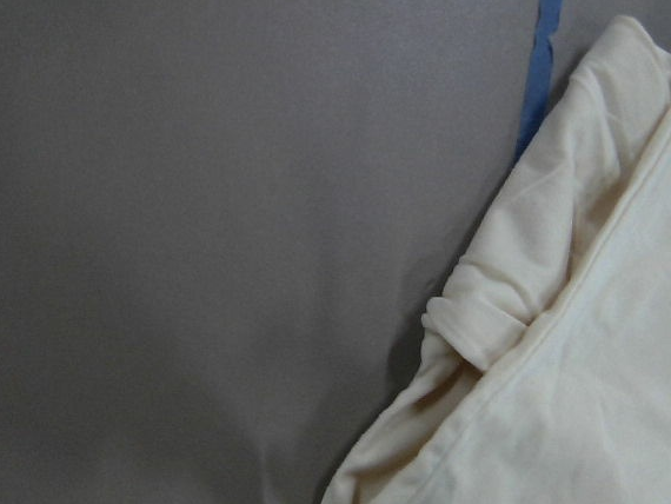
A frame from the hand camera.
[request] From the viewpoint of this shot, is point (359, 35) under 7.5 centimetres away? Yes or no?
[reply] no
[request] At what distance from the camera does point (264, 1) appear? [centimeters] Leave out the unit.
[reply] 17.2
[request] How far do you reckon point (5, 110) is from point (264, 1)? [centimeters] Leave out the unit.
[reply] 8.2
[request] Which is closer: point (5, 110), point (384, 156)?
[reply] point (5, 110)
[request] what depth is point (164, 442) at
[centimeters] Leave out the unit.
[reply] 15.6
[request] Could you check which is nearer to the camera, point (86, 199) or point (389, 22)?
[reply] point (86, 199)
